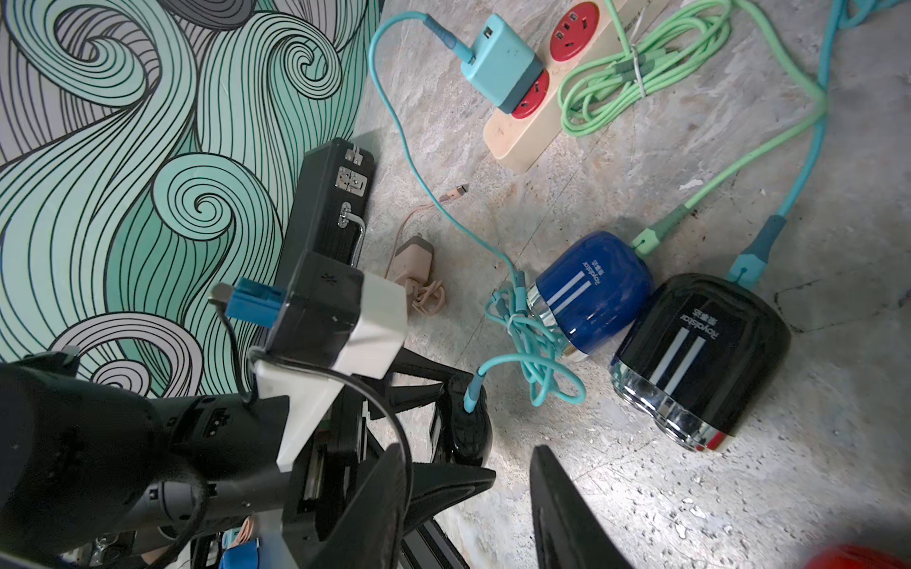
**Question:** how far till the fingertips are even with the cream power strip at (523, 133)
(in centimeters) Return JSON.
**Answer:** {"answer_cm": 20.7}

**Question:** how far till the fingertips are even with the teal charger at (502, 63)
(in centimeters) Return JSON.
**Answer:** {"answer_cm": 20.0}

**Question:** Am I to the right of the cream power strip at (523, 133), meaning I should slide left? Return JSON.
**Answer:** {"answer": false}

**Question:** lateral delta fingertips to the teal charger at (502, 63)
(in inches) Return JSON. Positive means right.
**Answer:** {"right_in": 1.0}

